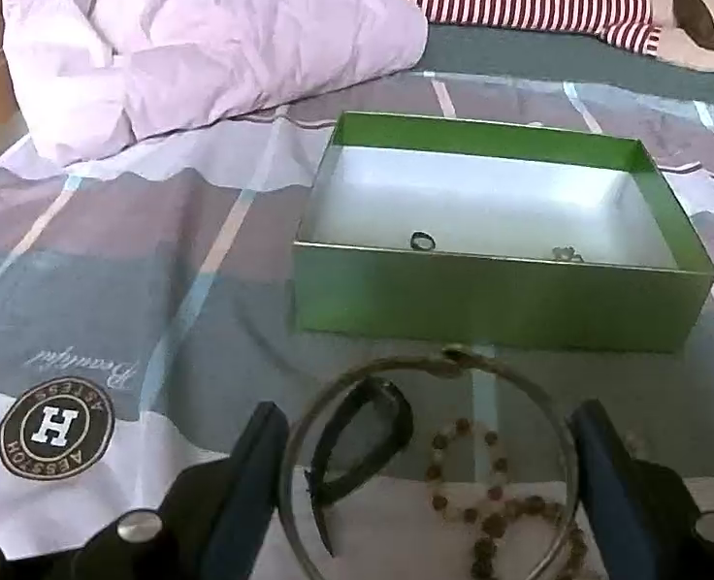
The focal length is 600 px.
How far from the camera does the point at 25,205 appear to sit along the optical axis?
52.5cm

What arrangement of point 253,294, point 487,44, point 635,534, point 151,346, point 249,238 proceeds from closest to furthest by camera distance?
point 635,534 → point 151,346 → point 253,294 → point 249,238 → point 487,44

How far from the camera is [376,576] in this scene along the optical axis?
10.66 inches

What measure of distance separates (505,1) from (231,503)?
110.2cm

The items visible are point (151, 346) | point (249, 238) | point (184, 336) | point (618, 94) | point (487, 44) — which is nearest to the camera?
point (151, 346)

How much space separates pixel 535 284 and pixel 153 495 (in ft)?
0.828

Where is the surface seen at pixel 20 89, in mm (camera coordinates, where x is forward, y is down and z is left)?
(552, -210, 374)

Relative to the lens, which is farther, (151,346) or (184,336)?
(184,336)

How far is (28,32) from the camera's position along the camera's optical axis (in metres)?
0.549

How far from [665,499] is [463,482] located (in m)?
0.250

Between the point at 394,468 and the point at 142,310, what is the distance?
216mm

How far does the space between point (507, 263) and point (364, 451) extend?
139 mm

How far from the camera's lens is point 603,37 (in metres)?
0.991

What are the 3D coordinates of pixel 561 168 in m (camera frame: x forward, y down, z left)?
(0.517, -0.112, -0.186)

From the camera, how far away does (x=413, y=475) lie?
0.318 m

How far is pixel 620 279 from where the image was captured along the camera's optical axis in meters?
0.344

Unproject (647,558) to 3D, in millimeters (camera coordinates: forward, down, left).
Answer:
(67, 37, -38)

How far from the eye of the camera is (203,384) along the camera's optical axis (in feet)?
1.195

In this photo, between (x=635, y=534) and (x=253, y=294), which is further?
(x=253, y=294)

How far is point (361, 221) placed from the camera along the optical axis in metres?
0.503

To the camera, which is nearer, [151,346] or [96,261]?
[151,346]

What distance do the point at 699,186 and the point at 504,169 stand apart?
9.54 inches

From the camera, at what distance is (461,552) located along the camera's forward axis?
281 mm
